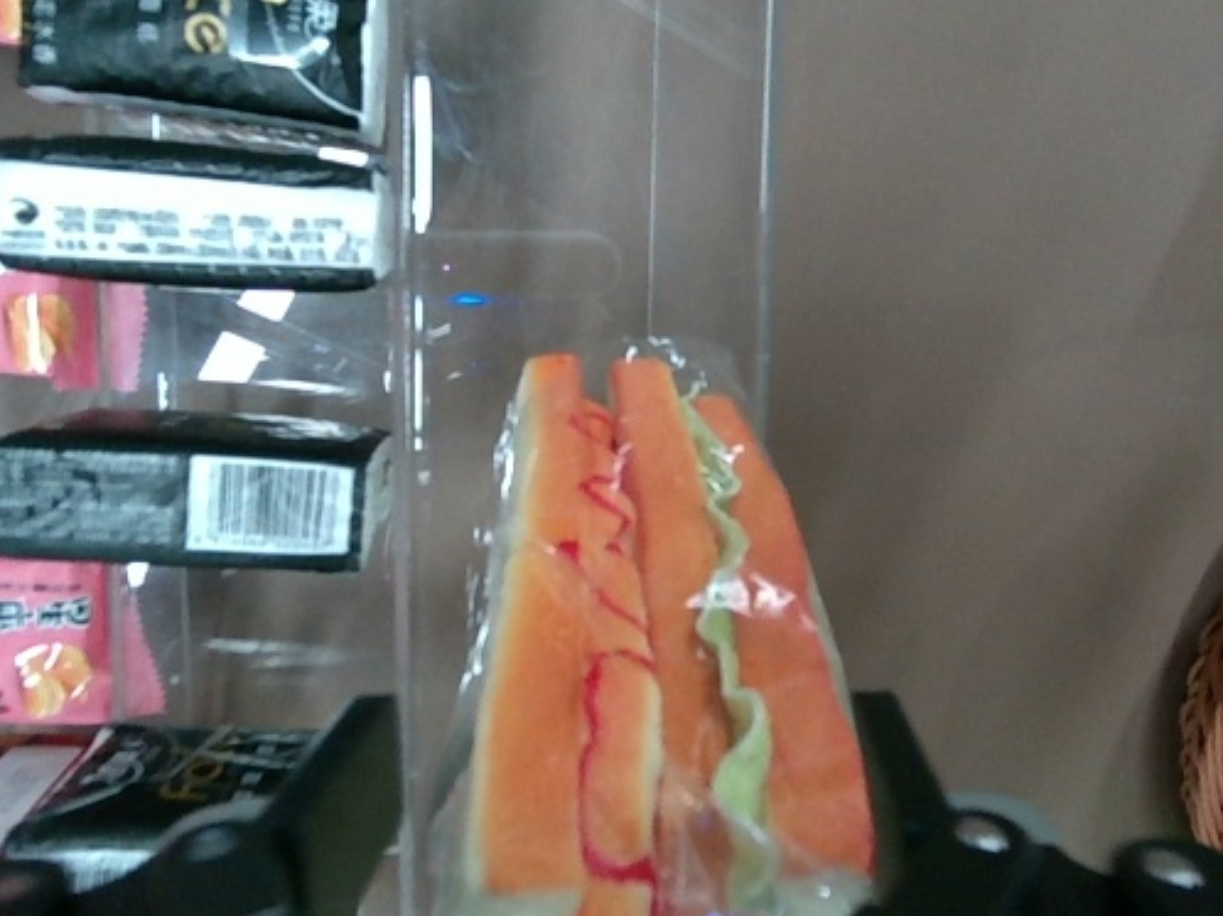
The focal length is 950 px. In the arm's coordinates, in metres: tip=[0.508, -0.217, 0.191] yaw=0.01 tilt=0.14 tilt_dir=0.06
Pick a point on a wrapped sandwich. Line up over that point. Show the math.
Wrapped sandwich: pixel (659, 686)
Spot straight below the gripper: (631, 716)
Gap right in the picture ≈ 0.002 m
Gap up in the picture ≈ 0.018 m
Picture right, in the arm's axes = (cos(yaw), sin(yaw)) = (cos(0.01), sin(0.01)) = (1.000, 0.010)
Picture up, in the arm's axes = (-sin(yaw), cos(yaw)) = (-0.010, 1.000)
Move = gap right · picture right + gap up · picture up = 0.002 · (1.000, 0.010) + 0.018 · (-0.010, 1.000) = (0.002, 0.018) m
Goal = tip + move = (0.508, -0.217) + (0.002, 0.018) = (0.510, -0.199) m
Distance to move = √(0.002² + 0.018²) = 0.018 m
Lined up before moving (within 0.02 m)? 0.018 < 0.02, so yes
